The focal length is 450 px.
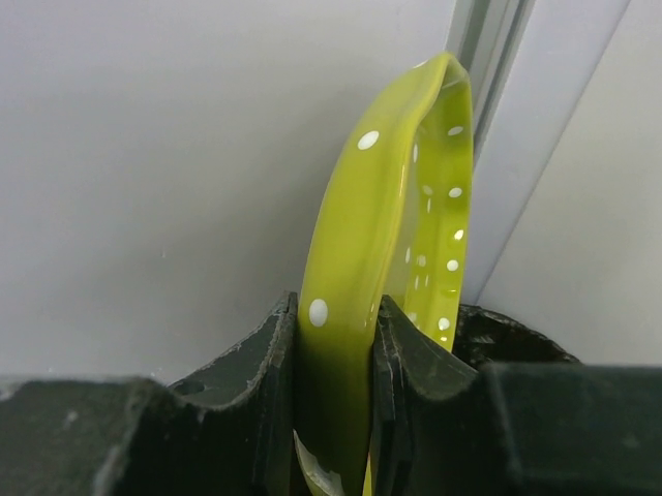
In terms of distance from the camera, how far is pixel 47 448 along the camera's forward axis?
31 mm

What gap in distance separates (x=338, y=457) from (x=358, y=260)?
4.8 centimetres

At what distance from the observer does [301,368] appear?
0.113 metres

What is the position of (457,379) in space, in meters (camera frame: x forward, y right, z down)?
(0.076, 0.022, 0.023)

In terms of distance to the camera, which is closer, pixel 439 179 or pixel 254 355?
pixel 254 355

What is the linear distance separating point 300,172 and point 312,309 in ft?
0.447

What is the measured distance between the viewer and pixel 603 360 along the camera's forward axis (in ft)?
0.976

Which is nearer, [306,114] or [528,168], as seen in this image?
[306,114]

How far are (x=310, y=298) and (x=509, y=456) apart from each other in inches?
3.31

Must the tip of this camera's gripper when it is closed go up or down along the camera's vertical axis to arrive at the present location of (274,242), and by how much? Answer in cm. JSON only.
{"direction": "up", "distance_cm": 2.2}

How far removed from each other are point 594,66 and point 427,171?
0.341ft

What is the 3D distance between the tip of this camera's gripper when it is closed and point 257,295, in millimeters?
138

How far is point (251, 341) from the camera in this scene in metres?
0.101

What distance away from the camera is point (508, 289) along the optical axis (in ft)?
1.101

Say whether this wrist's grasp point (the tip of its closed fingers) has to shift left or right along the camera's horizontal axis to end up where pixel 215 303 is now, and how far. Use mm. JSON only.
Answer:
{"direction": "left", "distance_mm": 71}

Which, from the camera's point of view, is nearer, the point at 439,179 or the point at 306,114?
the point at 306,114

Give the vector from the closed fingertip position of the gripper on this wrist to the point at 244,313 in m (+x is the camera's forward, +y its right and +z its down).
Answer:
(0.136, -0.057, 0.023)

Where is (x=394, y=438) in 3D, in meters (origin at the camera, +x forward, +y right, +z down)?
(0.080, 0.012, 0.035)

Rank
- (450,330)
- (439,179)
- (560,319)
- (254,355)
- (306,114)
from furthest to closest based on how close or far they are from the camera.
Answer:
1. (560,319)
2. (450,330)
3. (439,179)
4. (306,114)
5. (254,355)

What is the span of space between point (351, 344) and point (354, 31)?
0.158 meters

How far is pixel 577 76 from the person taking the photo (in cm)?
23.8

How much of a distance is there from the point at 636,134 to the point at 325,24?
0.559ft

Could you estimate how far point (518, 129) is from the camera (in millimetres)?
276

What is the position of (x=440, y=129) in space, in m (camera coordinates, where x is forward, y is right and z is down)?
(0.223, 0.055, -0.060)

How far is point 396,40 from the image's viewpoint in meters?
0.222

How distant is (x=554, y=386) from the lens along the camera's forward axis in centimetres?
3.4

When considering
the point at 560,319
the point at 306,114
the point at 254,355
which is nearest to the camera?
the point at 254,355
